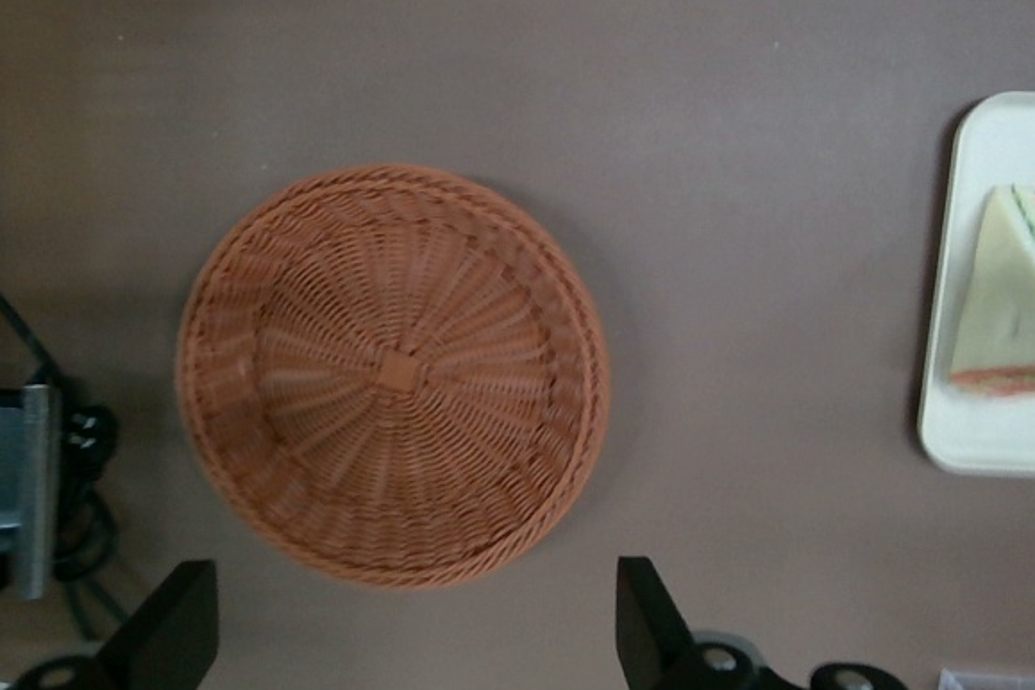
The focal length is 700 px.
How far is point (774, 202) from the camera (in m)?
0.491
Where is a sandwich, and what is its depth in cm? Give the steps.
Pixel: (1019, 326)
Endpoints: (1015, 186), (1015, 394)
Apparent size = 394 − 186 = 208 px
Physical size ≈ 14.6 cm
Distance = focal length × physical size ÷ apparent size = 700 × 14.6 ÷ 208 = 49.1 cm
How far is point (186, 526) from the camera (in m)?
0.549
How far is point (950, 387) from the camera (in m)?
0.499
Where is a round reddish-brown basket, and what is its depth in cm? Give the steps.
Pixel: (392, 376)
Endpoints: (241, 221), (549, 530)
Apparent size = √((549 − 241)² + (530 − 221)²) = 436 px
Physical size ≈ 29.4 cm
Distance = focal length × physical size ÷ apparent size = 700 × 29.4 ÷ 436 = 47.2 cm
